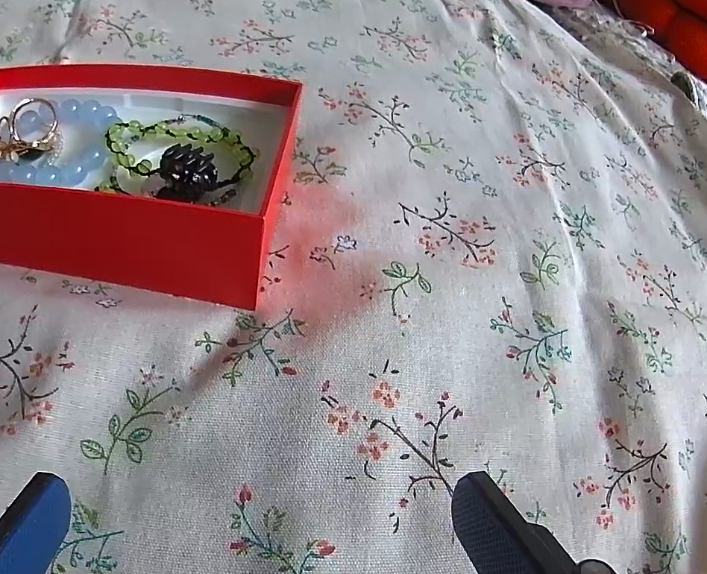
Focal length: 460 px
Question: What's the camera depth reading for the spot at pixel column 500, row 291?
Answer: Approximately 8.6 inches.

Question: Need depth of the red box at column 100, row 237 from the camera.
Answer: Approximately 6.2 inches.

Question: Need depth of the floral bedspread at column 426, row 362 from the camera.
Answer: Approximately 7.3 inches.

